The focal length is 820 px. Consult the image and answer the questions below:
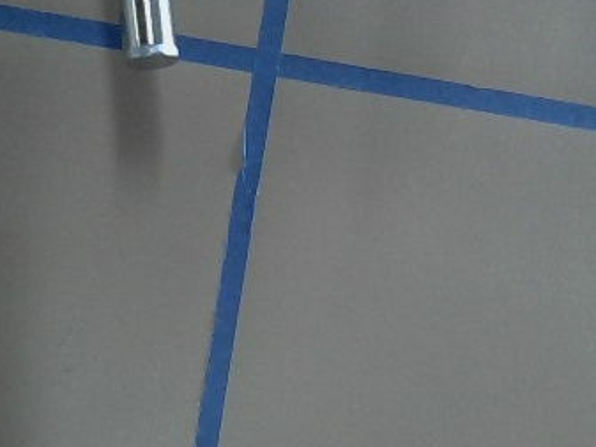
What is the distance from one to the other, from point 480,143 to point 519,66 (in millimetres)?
37

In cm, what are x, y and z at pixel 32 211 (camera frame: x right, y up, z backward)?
(-10.7, 0.5, -32.4)

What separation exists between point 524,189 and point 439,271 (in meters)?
0.051

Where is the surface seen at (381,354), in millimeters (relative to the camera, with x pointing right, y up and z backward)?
(36, -56, -353)

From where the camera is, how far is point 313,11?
342mm

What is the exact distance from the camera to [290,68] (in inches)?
13.42

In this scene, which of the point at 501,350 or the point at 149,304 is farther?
the point at 501,350

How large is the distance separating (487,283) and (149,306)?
14.5 cm

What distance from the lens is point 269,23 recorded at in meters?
0.339

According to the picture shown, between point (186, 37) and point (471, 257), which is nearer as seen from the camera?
point (186, 37)

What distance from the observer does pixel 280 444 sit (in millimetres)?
347

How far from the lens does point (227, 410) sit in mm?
342

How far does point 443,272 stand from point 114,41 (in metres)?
0.168

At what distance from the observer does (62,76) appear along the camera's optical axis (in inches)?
12.76

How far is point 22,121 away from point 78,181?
0.033m

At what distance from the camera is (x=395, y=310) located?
1.160 ft

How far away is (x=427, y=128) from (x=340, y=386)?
116 millimetres

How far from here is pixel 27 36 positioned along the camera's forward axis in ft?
1.053

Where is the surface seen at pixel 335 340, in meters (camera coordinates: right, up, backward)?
(0.016, -0.050, -0.349)

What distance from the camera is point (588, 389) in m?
0.371

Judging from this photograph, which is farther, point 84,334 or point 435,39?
point 435,39
